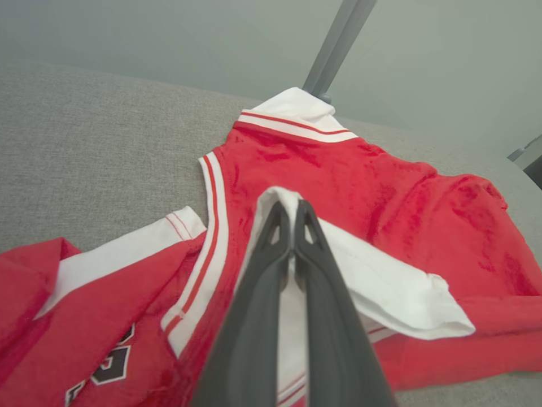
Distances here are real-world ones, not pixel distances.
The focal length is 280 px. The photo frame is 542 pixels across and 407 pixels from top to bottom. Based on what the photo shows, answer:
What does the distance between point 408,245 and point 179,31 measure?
53.4 cm

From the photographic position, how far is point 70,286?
14.5 cm

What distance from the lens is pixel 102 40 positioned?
49.8cm

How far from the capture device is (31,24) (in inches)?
17.91

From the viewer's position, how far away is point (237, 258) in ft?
0.611

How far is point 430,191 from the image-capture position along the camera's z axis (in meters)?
0.299

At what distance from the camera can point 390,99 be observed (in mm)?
744

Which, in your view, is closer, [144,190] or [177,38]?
[144,190]

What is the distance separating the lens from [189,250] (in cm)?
17.6

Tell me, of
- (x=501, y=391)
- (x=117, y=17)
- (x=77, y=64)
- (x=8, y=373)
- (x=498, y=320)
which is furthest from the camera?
(x=77, y=64)

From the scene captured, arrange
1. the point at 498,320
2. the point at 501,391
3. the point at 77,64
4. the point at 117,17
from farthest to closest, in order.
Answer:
the point at 77,64 > the point at 117,17 > the point at 501,391 > the point at 498,320

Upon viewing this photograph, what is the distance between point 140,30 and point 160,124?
0.366 meters

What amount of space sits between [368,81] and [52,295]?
741mm

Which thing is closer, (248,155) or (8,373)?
(8,373)

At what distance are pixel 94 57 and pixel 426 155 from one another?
0.616m

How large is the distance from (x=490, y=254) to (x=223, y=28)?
562 millimetres

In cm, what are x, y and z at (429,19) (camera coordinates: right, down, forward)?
(35.3, -40.9, 57.4)

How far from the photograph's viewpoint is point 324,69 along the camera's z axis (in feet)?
2.075

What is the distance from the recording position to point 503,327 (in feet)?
0.622

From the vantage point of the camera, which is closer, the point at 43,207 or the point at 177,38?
the point at 43,207

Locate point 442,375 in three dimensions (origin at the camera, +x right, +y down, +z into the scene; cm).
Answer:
(11.6, 11.6, 18.2)

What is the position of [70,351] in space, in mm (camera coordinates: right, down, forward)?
(-88, 65, 124)

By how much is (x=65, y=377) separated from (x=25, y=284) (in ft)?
0.153
